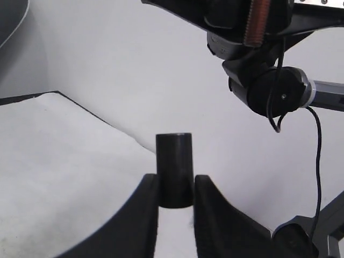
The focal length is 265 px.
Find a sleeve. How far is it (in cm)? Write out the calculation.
Location: (174, 161)
Edges: (173, 133), (176, 208)
Size in pixels = √((176 − 173)² + (208 − 133)²) = 75 px
True size ≈ 3.2 cm
Depth = focal length × true size ÷ size in pixels = 265 × 3.2 ÷ 75 = 11.3 cm
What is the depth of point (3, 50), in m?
0.84
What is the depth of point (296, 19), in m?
0.20
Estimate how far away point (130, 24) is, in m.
0.72
